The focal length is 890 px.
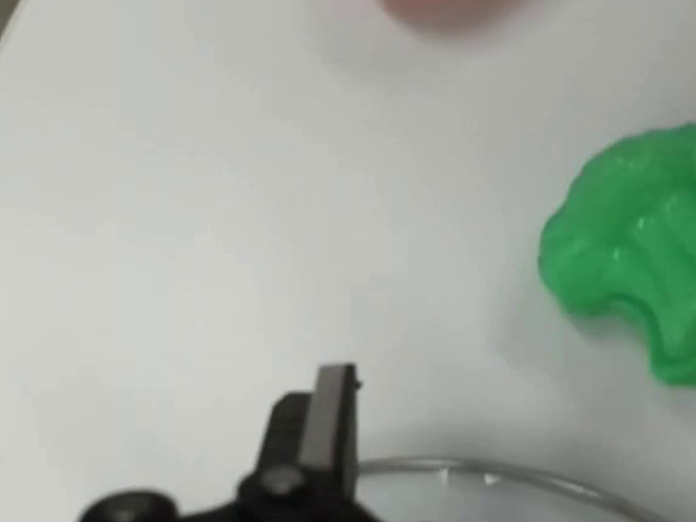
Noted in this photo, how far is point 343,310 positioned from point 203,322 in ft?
0.15

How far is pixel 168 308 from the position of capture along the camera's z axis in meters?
0.28

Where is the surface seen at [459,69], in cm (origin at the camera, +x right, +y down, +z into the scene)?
(3.1, -5.2, 24.3)

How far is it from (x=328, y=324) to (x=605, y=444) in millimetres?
86

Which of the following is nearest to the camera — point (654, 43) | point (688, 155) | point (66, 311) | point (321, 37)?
point (688, 155)

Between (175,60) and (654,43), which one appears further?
(175,60)

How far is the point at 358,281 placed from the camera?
0.845 feet

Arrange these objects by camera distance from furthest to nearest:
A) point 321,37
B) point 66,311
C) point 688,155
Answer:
point 66,311
point 321,37
point 688,155

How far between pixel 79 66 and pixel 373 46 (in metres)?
0.09

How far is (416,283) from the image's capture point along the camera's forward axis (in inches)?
9.95

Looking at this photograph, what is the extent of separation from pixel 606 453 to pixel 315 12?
0.484 feet

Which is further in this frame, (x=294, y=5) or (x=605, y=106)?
(x=294, y=5)

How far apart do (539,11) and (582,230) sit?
0.07 m

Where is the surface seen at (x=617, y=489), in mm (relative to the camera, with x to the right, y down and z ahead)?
(75, 64, 242)

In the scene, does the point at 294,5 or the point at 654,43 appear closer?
the point at 654,43

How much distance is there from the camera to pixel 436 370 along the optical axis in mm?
254

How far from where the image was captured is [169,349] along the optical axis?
0.28 metres

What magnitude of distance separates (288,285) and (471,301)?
0.06 m

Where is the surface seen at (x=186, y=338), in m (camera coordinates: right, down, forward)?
(-0.049, 0.024, 0.275)

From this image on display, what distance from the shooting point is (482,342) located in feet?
0.82

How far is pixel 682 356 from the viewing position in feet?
0.61

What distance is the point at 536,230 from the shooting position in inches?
9.52

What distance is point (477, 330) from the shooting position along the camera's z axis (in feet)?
0.82
